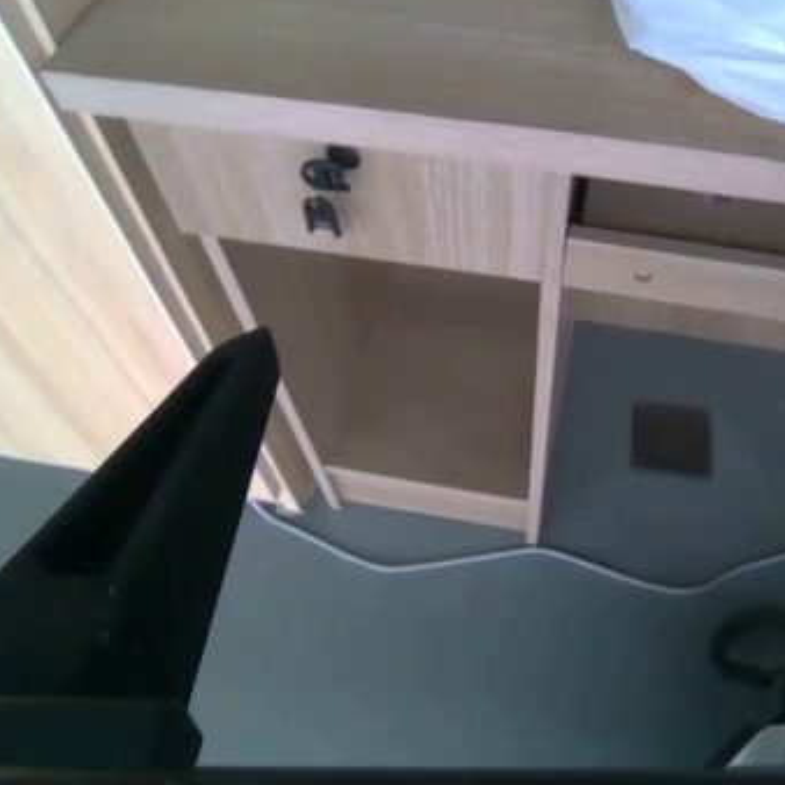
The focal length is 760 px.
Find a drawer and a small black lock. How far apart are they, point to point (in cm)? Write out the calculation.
Drawer: pixel (444, 214), depth ≈ 47.4 cm
Small black lock: pixel (321, 214), depth ≈ 46.7 cm
Offset across the image ≈ 7.5 cm
Depth offset = 47.4 - 46.7 = 0.7 cm
Total distance = sqrt(offset across the image^2 + depth offset^2) = sqrt(7.5^2 + 0.7^2) = 7.5 cm
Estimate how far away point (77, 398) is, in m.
0.81
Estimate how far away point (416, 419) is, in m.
0.91
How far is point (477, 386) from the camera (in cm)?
93.7
